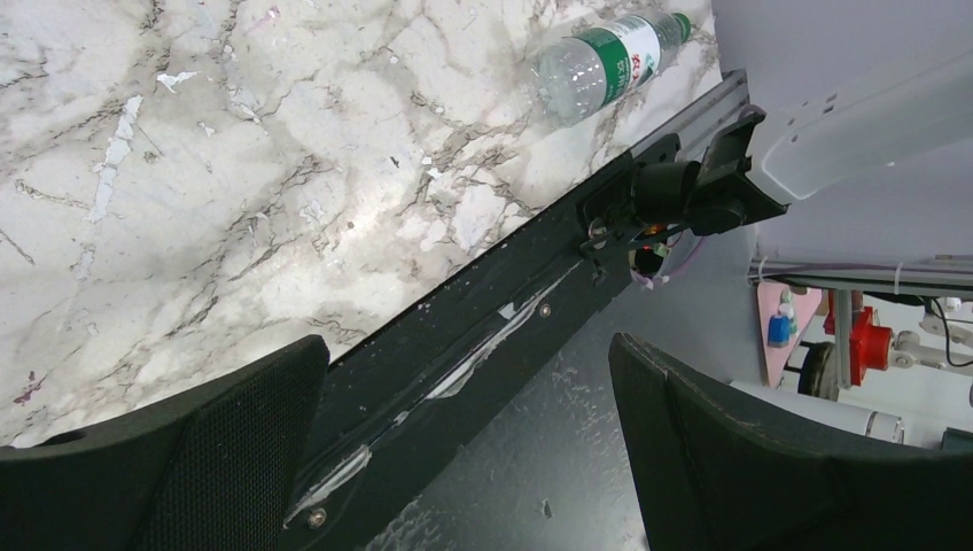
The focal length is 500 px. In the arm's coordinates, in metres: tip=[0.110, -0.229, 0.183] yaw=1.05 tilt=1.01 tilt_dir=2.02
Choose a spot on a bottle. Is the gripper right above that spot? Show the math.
Bottle: pixel (599, 62)
Where the gripper would land: (263, 289)
Gap right in the image ≈ 0.229 m
Gap up in the image ≈ 0.159 m
Image right, in the arm's axes = (cos(yaw), sin(yaw)) = (cos(1.05), sin(1.05)) = (0.498, 0.867)
Image up, in the arm's axes = (-sin(yaw), cos(yaw)) = (-0.867, 0.498)
Move = gap right × image right + gap up × image up = 0.229 × (0.498, 0.867) + 0.159 × (-0.867, 0.498) = (-0.024, 0.278) m
New position = tip + move = (0.110, -0.229) + (-0.024, 0.278) = (0.086, 0.049) m
Length of the move = √((-0.024)² + 0.278²) = 0.279 m
Lined up (within 0.02 m)? 0.279 ≥ 0.02, so no
